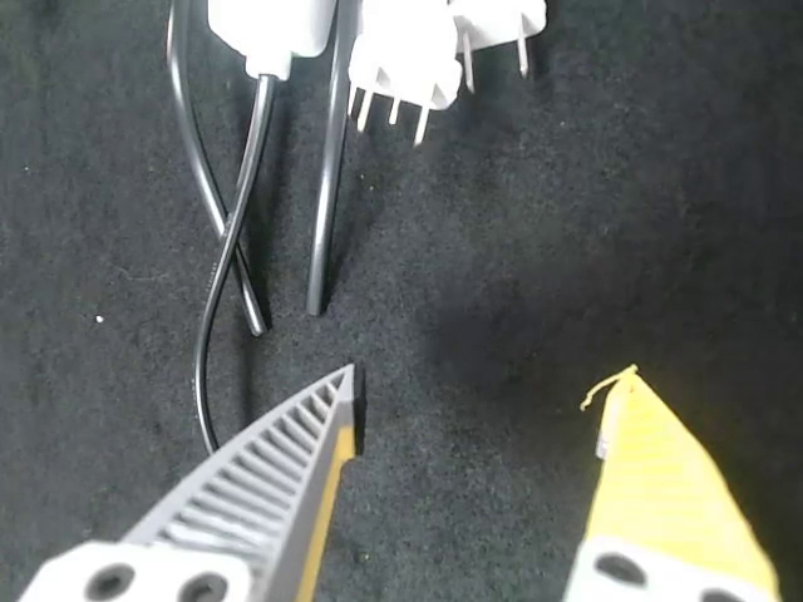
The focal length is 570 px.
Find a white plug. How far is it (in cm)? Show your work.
Pixel: (405, 47)
Edges: (349, 72), (461, 72)
Size in pixels = 461 - 349 = 112 px
Physical size ≈ 2.5 cm
Depth = focal length * physical size / size in pixels = 570 * 2.5 / 112 = 12.7 cm
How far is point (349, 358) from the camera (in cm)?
15.4
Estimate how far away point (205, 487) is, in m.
0.091
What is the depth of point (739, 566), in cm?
8.4
